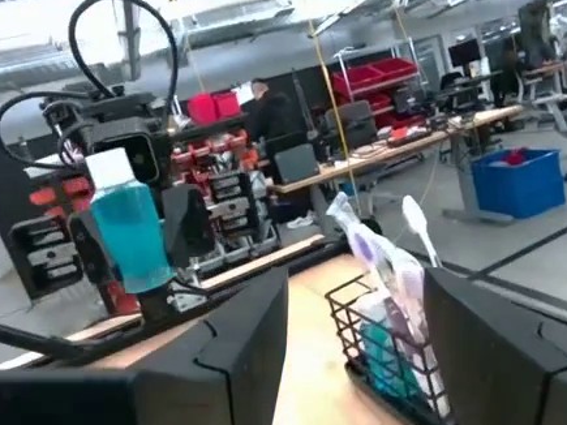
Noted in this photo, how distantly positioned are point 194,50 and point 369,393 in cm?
517.0

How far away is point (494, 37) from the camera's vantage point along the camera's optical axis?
4.666m

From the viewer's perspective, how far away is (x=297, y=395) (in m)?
0.449

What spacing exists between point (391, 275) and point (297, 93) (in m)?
4.706

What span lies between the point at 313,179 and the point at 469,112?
1517 millimetres

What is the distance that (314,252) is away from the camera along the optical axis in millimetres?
826

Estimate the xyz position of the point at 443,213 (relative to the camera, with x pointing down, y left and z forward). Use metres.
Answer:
(0.004, -1.283, 3.271)

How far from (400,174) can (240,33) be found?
100.72 inches

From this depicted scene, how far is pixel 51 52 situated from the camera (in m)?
4.326

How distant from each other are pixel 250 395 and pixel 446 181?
415.4 centimetres

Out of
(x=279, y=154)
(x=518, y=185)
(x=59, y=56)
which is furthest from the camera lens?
(x=59, y=56)

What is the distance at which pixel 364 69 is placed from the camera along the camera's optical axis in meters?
4.680

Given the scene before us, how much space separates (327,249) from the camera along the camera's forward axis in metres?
0.817

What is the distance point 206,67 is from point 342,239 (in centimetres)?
470.1

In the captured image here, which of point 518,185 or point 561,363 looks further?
point 518,185

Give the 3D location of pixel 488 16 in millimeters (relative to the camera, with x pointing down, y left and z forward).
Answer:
(-2448, -2553, 5031)

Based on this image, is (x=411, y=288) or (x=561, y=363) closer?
(x=561, y=363)

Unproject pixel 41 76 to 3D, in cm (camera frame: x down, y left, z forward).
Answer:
(-144.3, 255.4, 462.3)

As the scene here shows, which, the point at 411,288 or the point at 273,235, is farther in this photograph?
the point at 273,235

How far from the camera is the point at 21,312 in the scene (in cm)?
383.0

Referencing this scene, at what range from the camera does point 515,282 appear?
201.2 centimetres

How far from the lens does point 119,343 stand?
709 millimetres

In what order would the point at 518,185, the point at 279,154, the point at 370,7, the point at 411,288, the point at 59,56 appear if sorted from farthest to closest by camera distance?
the point at 370,7
the point at 59,56
the point at 518,185
the point at 279,154
the point at 411,288
